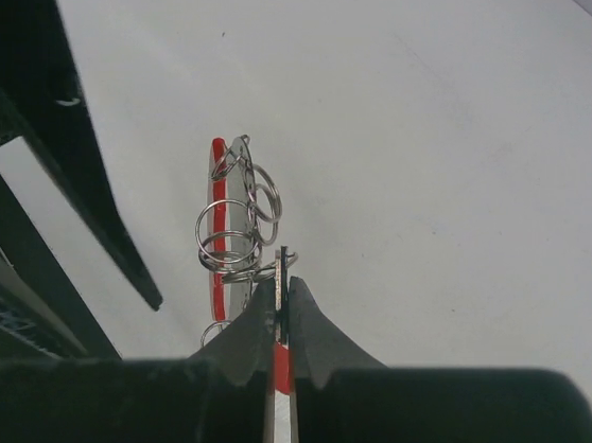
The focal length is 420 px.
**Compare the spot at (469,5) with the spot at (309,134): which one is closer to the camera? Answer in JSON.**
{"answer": "spot at (309,134)"}

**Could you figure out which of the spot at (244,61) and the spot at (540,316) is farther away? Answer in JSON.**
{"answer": "spot at (244,61)"}

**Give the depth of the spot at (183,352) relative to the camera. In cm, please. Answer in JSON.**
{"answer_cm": 34.1}

